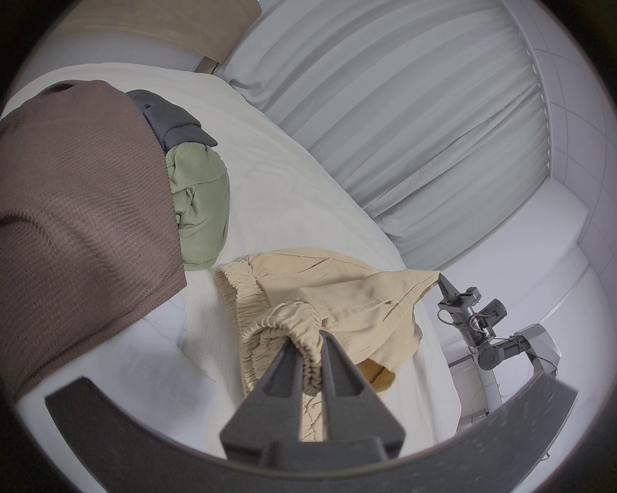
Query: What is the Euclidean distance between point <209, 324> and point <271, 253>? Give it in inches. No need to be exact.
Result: 4 inches
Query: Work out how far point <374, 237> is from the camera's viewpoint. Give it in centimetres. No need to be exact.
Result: 85 centimetres
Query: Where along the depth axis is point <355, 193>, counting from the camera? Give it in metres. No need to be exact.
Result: 1.22 metres
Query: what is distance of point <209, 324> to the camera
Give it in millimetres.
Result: 107 millimetres
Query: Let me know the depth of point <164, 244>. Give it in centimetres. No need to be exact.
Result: 9 centimetres
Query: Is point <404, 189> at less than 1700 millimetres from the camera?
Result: yes
